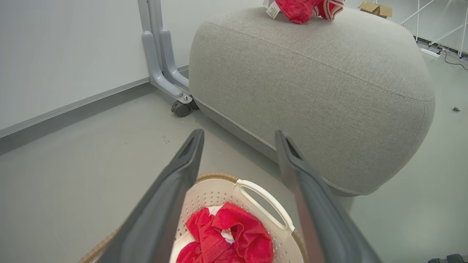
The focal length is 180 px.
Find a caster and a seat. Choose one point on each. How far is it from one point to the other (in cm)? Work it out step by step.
Caster: at (181, 108), depth ≈ 61.6 cm
Seat: at (311, 83), depth ≈ 32.1 cm
Offset in the image plane ≈ 32.1 cm
Depth offset = 61.6 − 32.1 = 29.5 cm
Total distance = √(offset in the image plane² + depth offset²) = √(32.1² + 29.5²) = 43.6 cm
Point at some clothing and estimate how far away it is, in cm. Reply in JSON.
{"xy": [226, 237], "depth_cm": 31.8}
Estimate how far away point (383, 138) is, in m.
0.288
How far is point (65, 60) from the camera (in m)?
0.444
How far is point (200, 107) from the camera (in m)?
0.564
